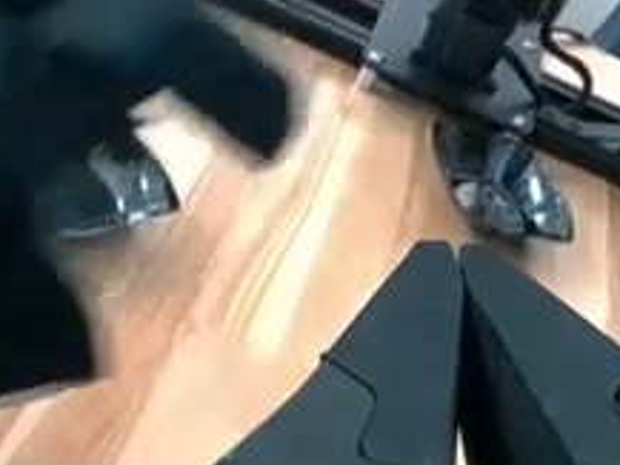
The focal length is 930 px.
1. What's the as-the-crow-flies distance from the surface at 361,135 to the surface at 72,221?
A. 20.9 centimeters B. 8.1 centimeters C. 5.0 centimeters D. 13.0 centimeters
A
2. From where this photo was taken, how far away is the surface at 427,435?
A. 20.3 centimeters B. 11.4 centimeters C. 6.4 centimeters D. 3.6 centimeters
C
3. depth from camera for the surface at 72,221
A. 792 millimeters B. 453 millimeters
B
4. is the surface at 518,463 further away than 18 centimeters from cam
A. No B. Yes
A
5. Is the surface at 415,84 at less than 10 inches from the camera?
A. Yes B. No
B
